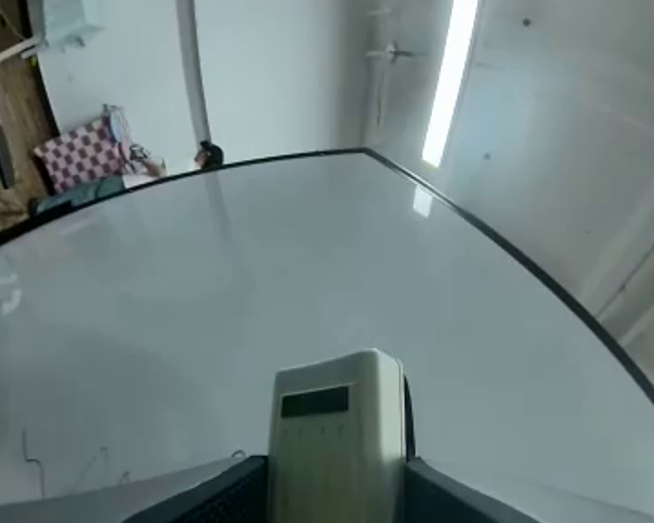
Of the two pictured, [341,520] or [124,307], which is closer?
[341,520]

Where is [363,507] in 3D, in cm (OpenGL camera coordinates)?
(1.1, -7.5, -6.3)

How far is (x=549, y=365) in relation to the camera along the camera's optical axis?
176 mm

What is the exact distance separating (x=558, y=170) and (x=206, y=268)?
6.626ft

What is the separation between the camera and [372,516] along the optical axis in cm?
6.1

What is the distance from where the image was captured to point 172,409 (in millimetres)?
148

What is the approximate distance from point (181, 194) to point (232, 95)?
2.587 metres

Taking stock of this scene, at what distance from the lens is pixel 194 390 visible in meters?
0.159

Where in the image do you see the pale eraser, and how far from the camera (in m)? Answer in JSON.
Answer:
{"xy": [334, 476], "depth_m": 0.074}

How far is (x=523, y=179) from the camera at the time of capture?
1649 mm

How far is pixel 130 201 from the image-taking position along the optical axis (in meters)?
0.407

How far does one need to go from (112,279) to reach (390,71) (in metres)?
2.915

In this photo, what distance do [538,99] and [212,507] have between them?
86.00 inches

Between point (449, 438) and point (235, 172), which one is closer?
point (449, 438)

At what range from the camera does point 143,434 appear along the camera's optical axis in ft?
0.435

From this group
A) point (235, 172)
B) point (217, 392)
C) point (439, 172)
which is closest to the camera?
point (217, 392)

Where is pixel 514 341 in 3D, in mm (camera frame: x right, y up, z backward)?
(158, -62, -195)

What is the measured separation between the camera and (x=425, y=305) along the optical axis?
0.225 meters
